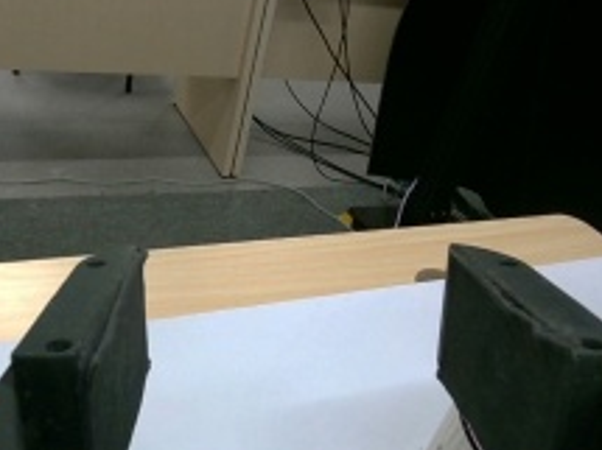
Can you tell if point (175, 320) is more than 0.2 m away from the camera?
yes
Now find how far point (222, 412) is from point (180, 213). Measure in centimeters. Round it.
roughly 139 cm
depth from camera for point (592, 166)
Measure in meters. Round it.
roughly 1.41 m
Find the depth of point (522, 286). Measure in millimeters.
roughly 90 mm
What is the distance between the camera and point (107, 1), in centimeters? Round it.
roughly 144 cm
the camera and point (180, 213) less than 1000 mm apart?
no
